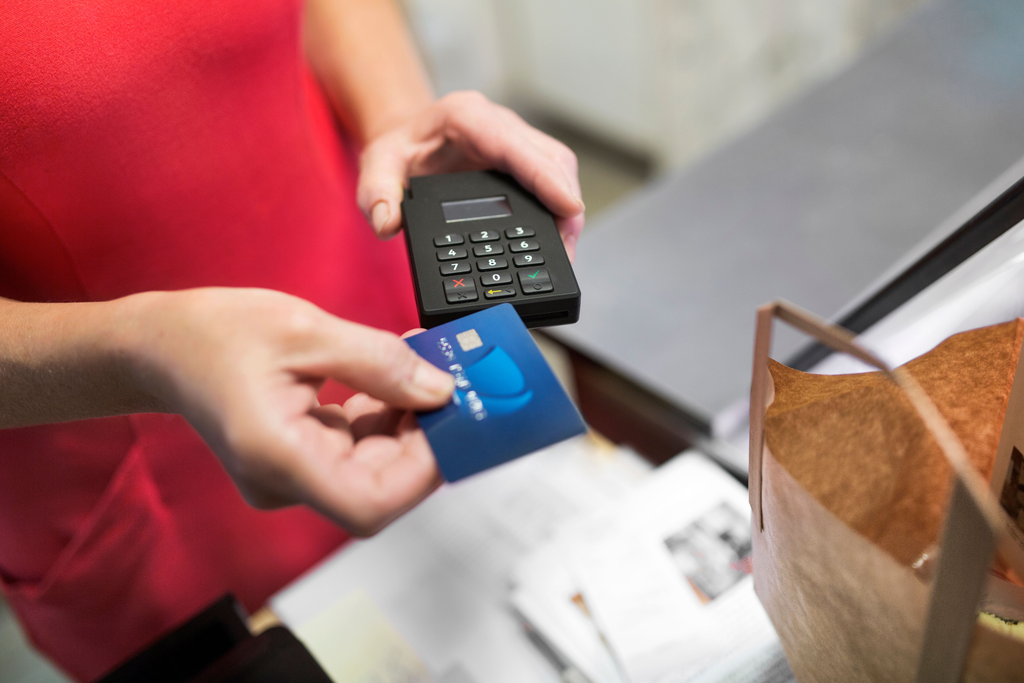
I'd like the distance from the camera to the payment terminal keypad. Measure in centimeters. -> 48.0
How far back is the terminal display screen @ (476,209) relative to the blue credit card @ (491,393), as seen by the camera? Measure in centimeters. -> 10.0
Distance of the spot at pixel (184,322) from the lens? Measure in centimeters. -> 36.5
